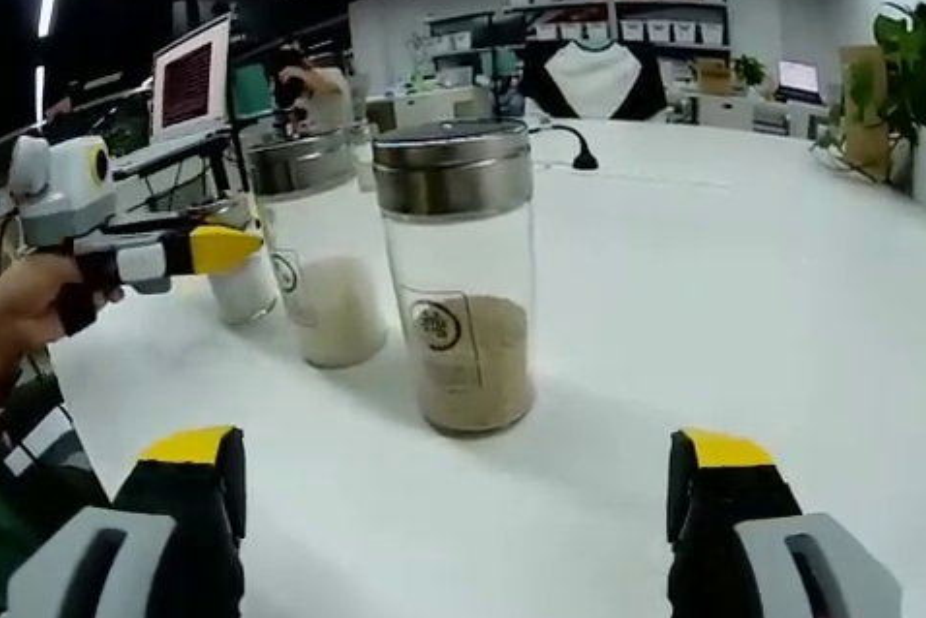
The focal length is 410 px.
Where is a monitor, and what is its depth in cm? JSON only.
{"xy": [192, 68], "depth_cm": 68.3}
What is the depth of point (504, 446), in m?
0.154
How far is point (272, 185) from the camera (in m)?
0.170
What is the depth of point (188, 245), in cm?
20.6
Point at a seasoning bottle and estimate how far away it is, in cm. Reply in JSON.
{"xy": [454, 183], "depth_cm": 11.7}
